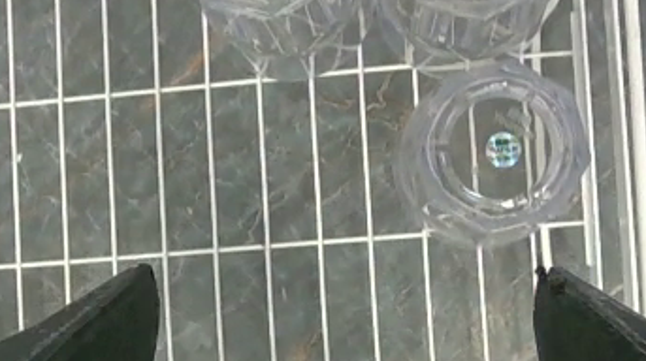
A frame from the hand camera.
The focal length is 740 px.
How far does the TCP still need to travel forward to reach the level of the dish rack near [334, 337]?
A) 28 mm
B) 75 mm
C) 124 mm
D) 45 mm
C
